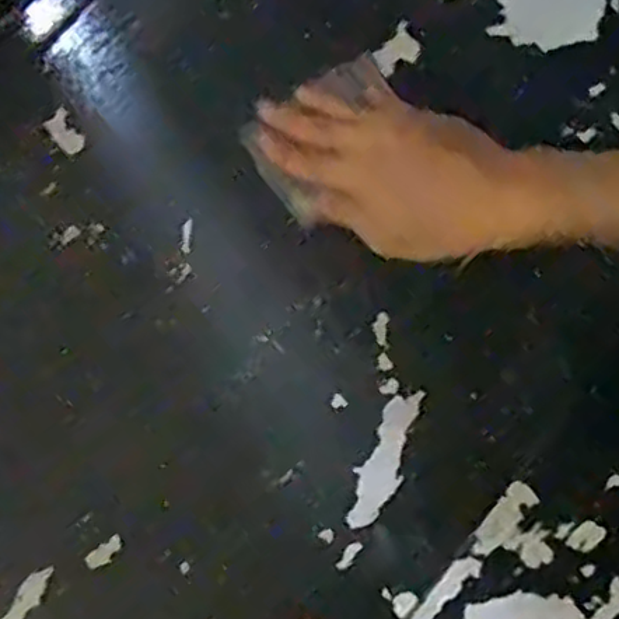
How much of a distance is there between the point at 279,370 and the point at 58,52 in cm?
25.8

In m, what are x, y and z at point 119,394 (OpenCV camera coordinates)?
(-0.111, 0.050, 0.501)

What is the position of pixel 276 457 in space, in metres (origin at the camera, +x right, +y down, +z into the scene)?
(-0.019, 0.085, 0.497)

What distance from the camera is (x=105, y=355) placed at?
19.96 inches

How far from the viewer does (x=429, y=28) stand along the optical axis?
0.58 m

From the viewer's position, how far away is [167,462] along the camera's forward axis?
492 millimetres

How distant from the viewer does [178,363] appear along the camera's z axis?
508mm

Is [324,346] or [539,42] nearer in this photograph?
[324,346]

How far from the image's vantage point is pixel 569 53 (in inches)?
22.56

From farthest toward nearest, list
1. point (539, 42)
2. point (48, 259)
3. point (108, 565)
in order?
1. point (539, 42)
2. point (48, 259)
3. point (108, 565)

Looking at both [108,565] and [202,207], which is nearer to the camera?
[108,565]

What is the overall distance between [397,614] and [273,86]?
0.33m

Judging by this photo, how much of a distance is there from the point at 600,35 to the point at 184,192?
28.8cm

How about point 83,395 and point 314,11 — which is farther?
point 314,11

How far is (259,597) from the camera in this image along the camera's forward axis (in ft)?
1.56

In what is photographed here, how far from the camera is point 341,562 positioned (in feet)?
1.57

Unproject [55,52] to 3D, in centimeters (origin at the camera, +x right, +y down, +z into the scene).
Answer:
(-16.7, -16.8, 56.5)

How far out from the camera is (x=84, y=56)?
56.4 centimetres

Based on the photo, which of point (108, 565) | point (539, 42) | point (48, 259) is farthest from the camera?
point (539, 42)

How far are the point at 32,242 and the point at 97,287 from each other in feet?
0.17

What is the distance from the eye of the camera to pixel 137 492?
0.49m

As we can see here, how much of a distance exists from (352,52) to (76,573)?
0.36 metres

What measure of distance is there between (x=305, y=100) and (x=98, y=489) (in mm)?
270
